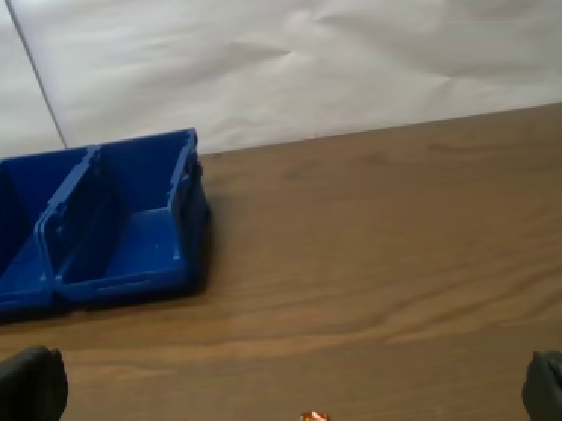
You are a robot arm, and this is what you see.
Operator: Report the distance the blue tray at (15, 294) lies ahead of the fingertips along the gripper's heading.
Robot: 21.3 centimeters.
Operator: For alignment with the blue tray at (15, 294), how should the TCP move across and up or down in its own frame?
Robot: Left 21.6 centimeters; down 16.3 centimeters.
